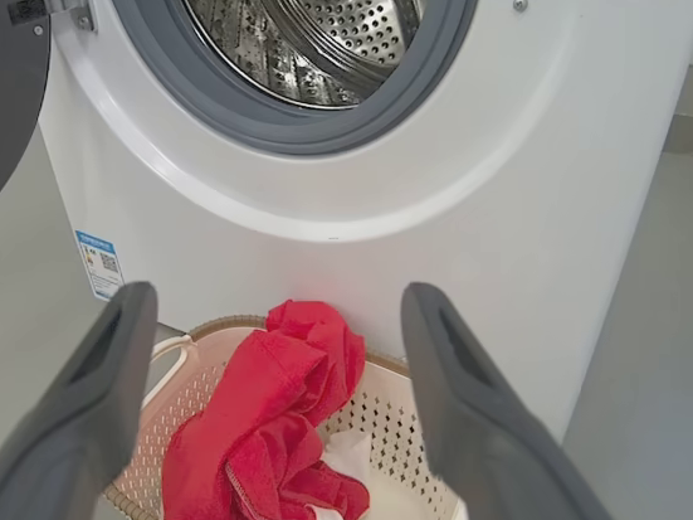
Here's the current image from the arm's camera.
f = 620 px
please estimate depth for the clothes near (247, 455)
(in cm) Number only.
42.3

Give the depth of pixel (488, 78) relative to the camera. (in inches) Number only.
15.8

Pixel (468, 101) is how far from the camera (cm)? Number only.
41.5

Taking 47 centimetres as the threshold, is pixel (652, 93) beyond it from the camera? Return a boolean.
False

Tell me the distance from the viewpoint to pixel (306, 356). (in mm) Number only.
455

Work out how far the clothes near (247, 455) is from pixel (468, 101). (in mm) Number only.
278

